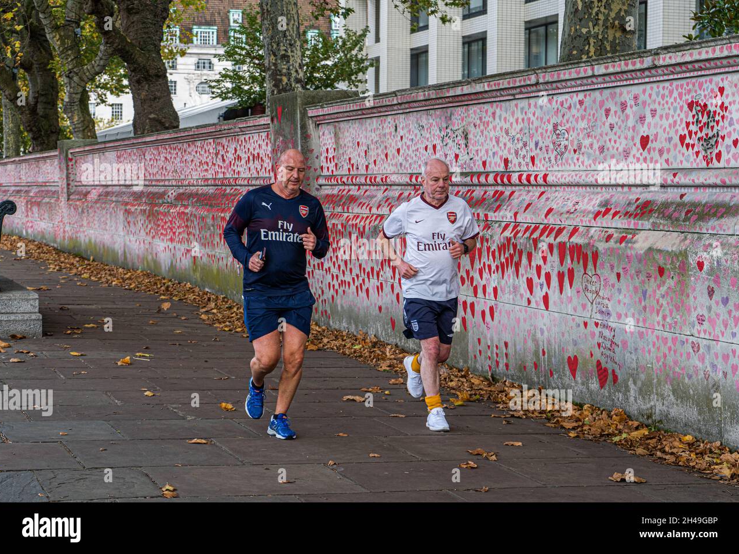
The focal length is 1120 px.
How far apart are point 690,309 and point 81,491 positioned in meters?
3.72

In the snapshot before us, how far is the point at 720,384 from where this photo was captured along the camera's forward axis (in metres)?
6.55

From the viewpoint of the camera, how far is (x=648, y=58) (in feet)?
24.0

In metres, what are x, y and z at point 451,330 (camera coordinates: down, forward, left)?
(0.36, 7.63, -0.56)

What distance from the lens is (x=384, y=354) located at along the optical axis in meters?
10.3

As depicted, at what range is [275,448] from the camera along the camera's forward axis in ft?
21.5

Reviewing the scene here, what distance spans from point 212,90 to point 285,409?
4915 centimetres

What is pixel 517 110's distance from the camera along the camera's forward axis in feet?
29.1

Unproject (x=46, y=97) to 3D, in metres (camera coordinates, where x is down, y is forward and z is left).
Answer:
(-5.07, 31.67, 9.10)

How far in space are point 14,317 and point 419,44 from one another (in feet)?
137

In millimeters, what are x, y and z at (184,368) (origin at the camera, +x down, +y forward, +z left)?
(769, 9407, 1553)

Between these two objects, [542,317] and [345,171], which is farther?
[345,171]

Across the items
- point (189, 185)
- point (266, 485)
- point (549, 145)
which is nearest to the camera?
point (266, 485)

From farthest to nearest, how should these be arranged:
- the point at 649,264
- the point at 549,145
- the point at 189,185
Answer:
the point at 189,185, the point at 549,145, the point at 649,264

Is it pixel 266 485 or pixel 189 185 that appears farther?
pixel 189 185

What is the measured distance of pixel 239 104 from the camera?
4678 cm

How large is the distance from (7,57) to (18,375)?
24761mm

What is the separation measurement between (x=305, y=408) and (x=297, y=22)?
8.31 meters

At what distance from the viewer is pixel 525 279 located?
27.9 ft

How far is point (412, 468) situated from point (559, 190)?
118 inches

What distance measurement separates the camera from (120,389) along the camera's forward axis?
829 centimetres

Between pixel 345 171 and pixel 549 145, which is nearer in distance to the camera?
pixel 549 145

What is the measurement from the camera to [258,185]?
13.9 m
